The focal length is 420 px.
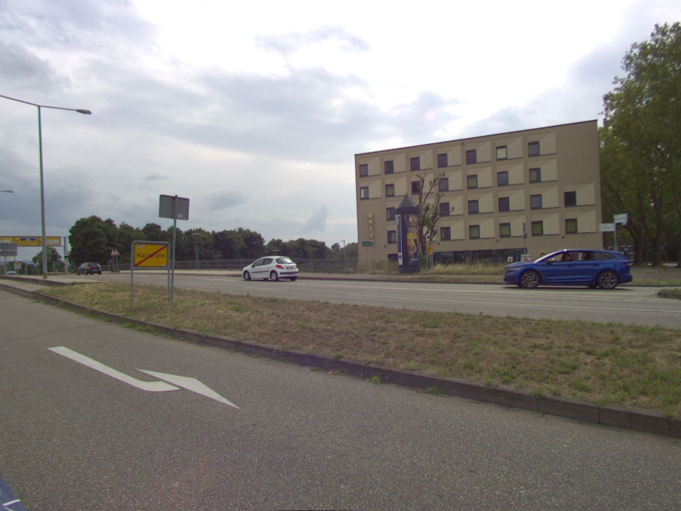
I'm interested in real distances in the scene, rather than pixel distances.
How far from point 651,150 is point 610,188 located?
81.8 feet

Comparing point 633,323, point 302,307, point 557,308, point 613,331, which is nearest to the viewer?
point 613,331

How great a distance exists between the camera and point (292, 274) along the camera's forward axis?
2364cm

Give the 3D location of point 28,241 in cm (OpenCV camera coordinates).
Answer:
(-5461, -239, 7111)

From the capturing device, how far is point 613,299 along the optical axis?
41.4 feet

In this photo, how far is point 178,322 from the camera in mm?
8883

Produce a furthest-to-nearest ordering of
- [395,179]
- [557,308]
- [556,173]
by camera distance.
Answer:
[395,179]
[556,173]
[557,308]

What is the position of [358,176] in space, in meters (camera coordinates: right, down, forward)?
(2.14, -9.54, 53.02)

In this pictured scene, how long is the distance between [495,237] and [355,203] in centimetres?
1653

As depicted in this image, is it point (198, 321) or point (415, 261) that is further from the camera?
point (415, 261)

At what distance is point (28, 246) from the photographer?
233ft

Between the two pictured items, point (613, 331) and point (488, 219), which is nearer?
point (613, 331)

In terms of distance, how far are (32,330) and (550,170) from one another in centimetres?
4785

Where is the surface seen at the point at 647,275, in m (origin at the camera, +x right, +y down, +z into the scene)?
(11.75, 0.75, 17.10)

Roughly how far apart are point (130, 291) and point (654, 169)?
52352mm

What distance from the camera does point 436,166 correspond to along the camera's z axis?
49.8m

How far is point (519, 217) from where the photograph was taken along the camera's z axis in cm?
4681

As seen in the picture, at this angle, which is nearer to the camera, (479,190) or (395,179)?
(479,190)

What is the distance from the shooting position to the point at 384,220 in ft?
170

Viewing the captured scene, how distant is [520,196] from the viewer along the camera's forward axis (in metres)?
46.8

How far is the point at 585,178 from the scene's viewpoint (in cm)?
4478

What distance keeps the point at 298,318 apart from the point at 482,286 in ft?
43.7

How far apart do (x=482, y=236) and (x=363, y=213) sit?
13981 mm
